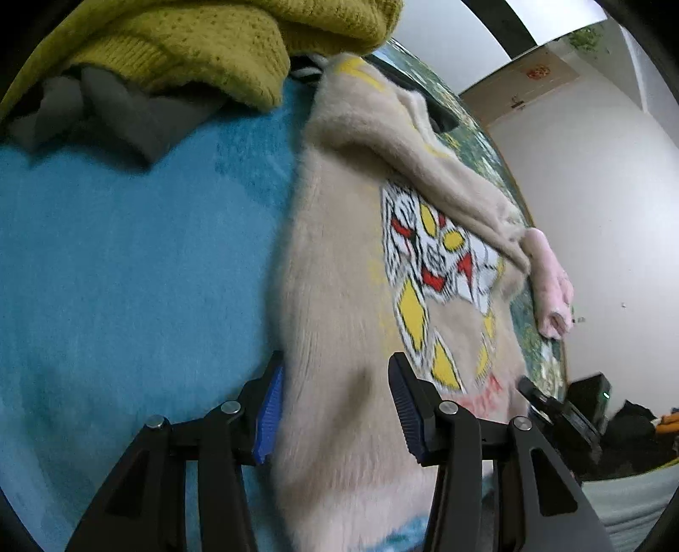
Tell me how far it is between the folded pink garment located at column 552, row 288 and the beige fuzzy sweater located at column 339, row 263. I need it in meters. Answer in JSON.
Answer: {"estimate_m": 0.539}
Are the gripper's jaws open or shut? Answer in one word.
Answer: Open
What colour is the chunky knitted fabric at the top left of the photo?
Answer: The knitted fabric is mustard yellow.
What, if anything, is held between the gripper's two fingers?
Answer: The gripper isn't holding anything between its fingers.
